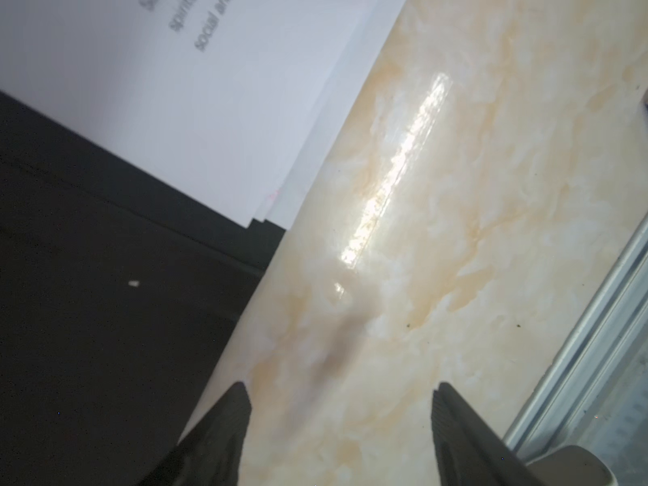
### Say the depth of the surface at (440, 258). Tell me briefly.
Along the camera's viewing axis, the surface at (440, 258) is 12.0 centimeters out.

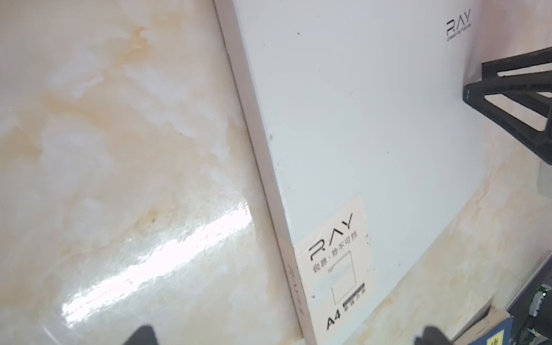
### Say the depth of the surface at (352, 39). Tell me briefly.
Along the camera's viewing axis, the surface at (352, 39) is 20.5 centimeters out.

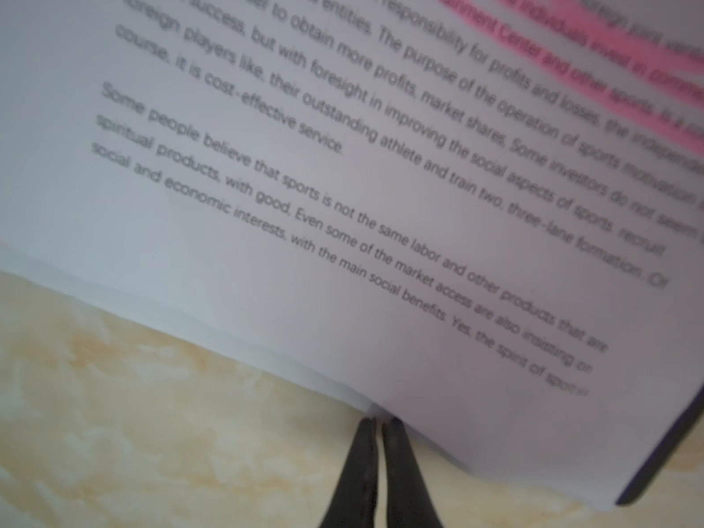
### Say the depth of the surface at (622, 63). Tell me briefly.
Along the camera's viewing axis, the surface at (622, 63) is 6.3 centimeters out.

